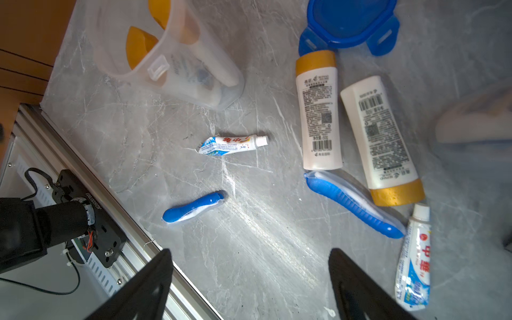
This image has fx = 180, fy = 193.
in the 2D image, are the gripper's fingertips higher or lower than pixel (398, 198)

Lower

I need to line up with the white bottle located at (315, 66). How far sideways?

Right: 6.7 cm

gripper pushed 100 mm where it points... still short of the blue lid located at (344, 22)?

Yes

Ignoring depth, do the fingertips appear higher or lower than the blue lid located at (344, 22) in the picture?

Lower

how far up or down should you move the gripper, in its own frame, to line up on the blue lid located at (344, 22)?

Up: 12.1 cm

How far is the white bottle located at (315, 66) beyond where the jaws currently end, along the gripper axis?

Around 14.8 cm

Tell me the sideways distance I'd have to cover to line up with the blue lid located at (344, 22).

Right: 9.9 cm

